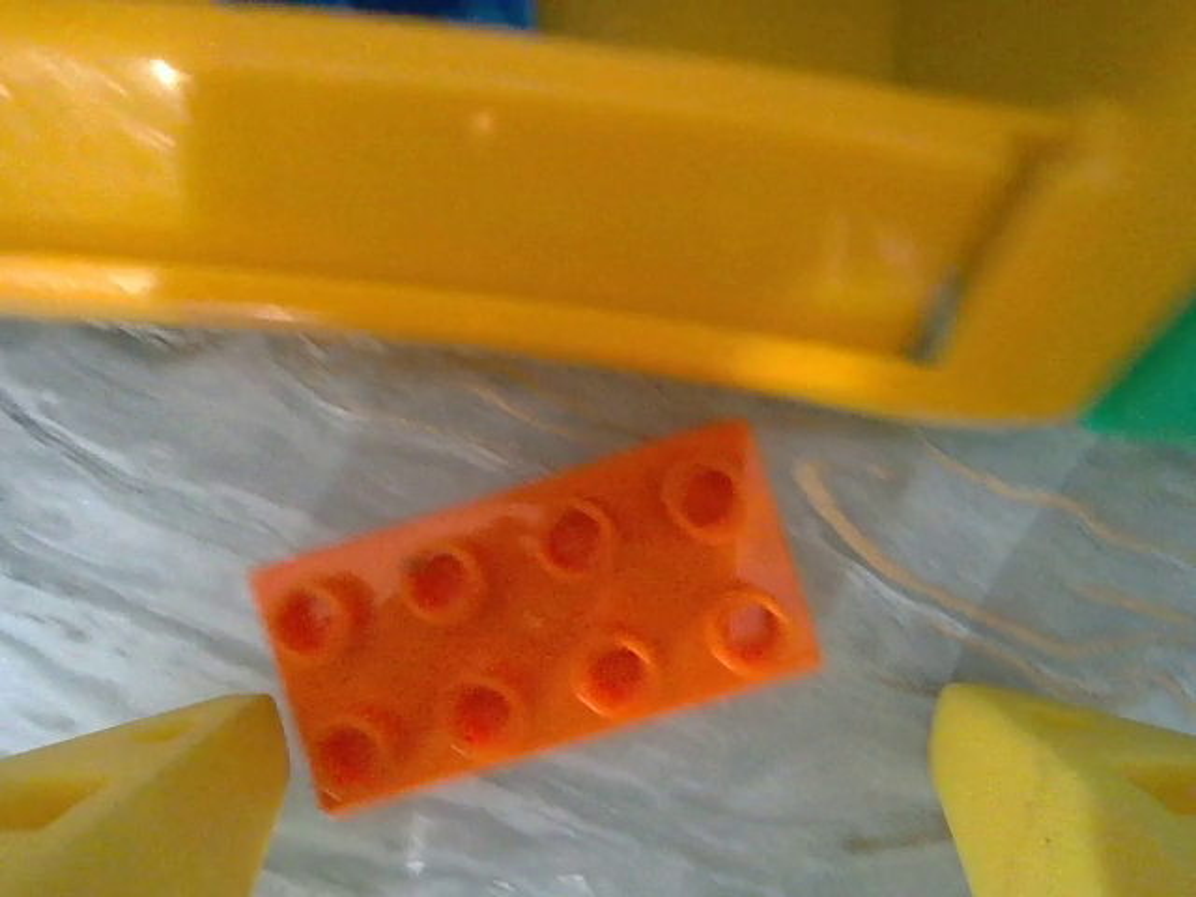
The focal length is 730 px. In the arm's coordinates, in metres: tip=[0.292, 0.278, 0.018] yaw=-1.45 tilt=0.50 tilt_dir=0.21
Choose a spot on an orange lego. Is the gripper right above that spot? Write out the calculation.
Orange lego: pixel (612, 593)
Where the gripper would land: (608, 725)
Error right in the image ~ 0.001 m
Error up in the image ~ 0.017 m
Image right, in the arm's axes = (cos(yaw), sin(yaw)) = (cos(-1.45), sin(-1.45)) = (0.121, -0.993)
Image up, in the arm's axes = (-sin(yaw), cos(yaw)) = (0.993, 0.121)
Move = error right * image right + error up * image up = 0.001 * (0.121, -0.993) + 0.017 * (0.993, 0.121) = (0.017, 0.001) m
Goal = tip + move = (0.292, 0.278) + (0.017, 0.001) = (0.309, 0.279) m
Distance to move = sqrt(0.017**2 + 0.001**2) = 0.017 m
Lined up (within 0.02 m)? 0.017 < 0.02, so yes
